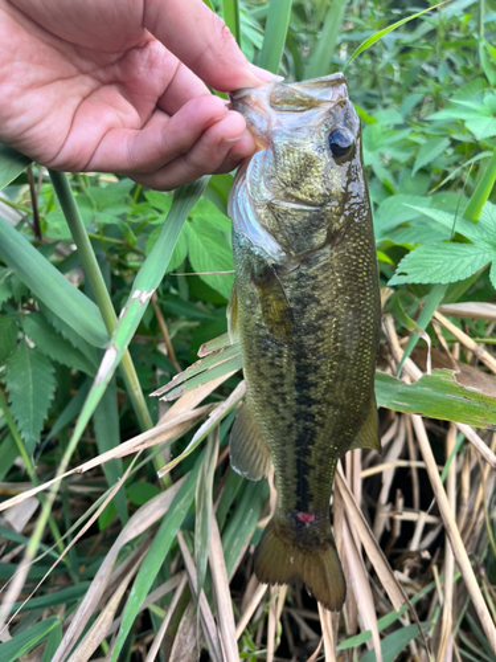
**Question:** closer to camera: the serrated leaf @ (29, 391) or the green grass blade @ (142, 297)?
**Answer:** the green grass blade

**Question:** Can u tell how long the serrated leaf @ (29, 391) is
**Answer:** 7.8 cm

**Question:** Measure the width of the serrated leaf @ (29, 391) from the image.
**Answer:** 3.2 cm

